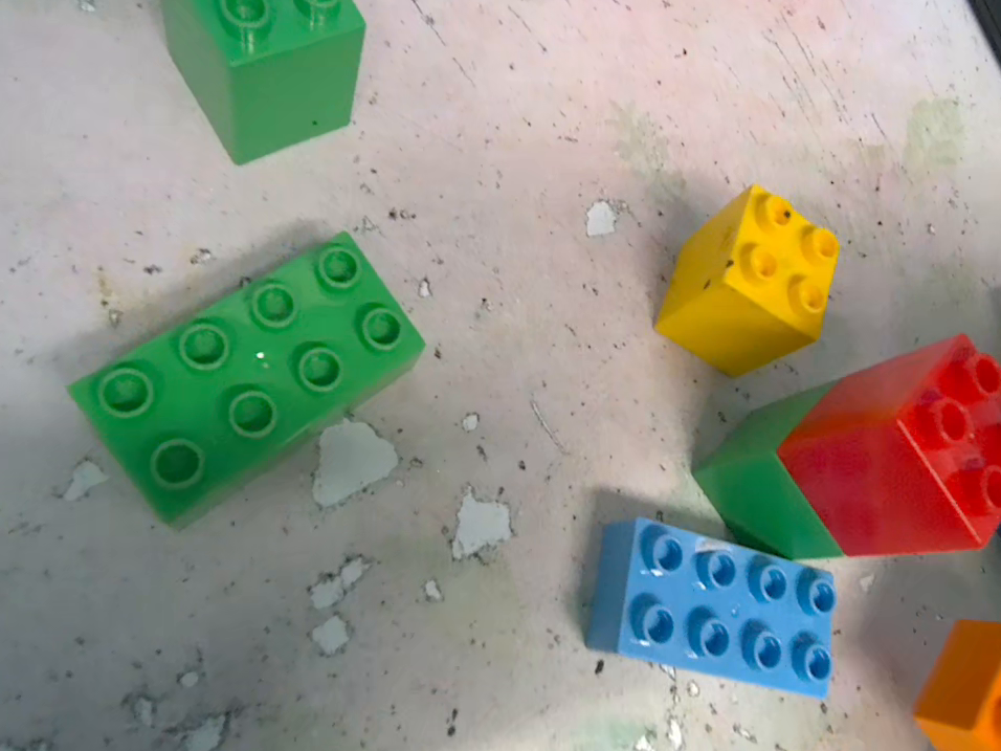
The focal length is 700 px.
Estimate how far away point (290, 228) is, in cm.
17.7
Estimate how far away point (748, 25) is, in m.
0.261
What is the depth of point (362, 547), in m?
0.166
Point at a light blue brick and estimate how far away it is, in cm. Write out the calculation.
Position in the image: (718, 606)
Opposite edges: (595, 579), (831, 632)
Size in pixels = sqrt((831 - 595)^2 + (632 - 579)^2) = 242 px
True size: about 6.6 cm
Depth = focal length * true size / size in pixels = 700 * 6.6 / 242 = 19.1 cm
